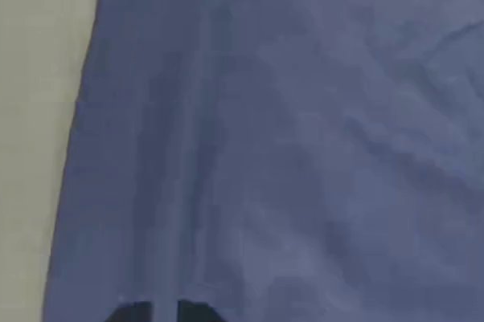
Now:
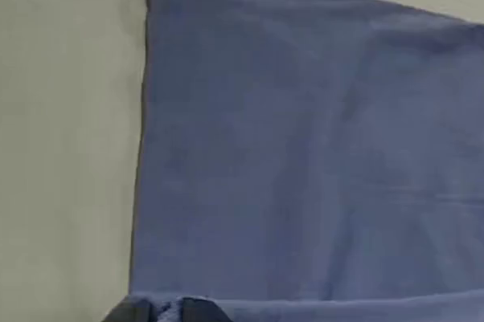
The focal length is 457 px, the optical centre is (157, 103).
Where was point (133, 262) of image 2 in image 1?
[108, 5]
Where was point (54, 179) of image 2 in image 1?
out of view
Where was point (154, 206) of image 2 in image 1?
out of view
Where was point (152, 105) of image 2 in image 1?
out of view
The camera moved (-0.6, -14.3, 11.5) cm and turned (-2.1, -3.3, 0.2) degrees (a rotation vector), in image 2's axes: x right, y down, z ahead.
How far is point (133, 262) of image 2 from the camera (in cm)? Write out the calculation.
Match in image 1: (108, 5)
Lens distortion: too large to triangulate
Depth by eye ≈ 18.4 cm
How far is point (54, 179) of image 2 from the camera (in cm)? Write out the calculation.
Match in image 1: out of view, so can't triangulate
Depth by eye ≈ 20.6 cm
